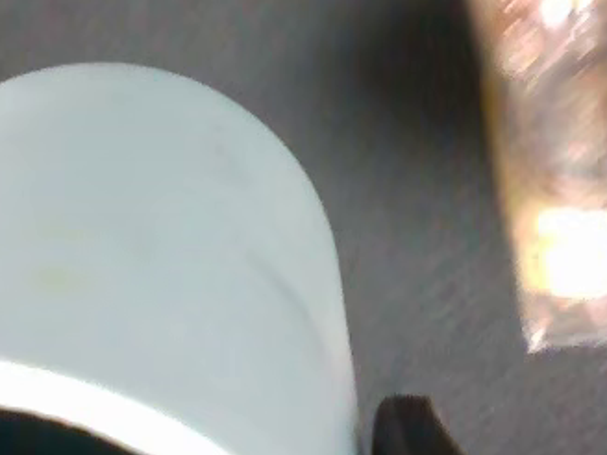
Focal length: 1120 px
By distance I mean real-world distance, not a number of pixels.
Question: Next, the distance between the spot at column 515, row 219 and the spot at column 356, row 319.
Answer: Approx. 0.058 m

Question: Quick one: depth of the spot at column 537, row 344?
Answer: Approx. 0.339 m

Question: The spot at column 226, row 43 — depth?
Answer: Approx. 0.317 m

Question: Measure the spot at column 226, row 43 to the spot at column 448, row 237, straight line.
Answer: Approx. 0.088 m

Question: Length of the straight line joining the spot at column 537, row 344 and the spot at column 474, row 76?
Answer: Approx. 0.083 m

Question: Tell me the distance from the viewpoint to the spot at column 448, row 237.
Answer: Approx. 0.337 m

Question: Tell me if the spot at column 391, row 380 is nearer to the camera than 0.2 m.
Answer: No

